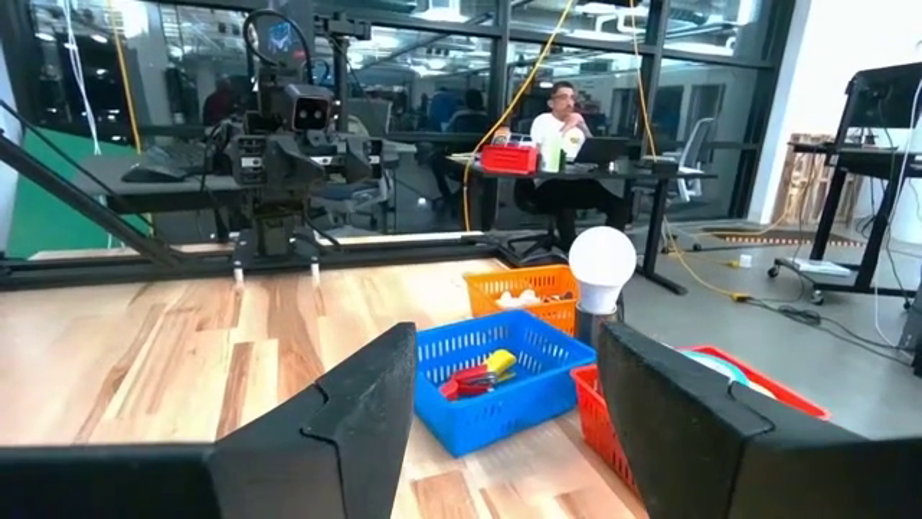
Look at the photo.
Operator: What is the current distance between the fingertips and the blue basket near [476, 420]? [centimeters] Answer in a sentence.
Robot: Distance from the claw tips to the blue basket near [476, 420] is estimated at 25.4 cm.
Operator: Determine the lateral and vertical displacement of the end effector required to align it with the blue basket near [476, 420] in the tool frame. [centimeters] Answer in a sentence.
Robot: To center the blue basket near [476, 420] on the tool axis, the gripper moves 0.6 cm to the left and 17.5 cm down.
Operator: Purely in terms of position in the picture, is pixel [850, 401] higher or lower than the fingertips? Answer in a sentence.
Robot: Pixel [850, 401] is lower in the picture.
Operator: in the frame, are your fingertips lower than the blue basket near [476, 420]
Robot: No.
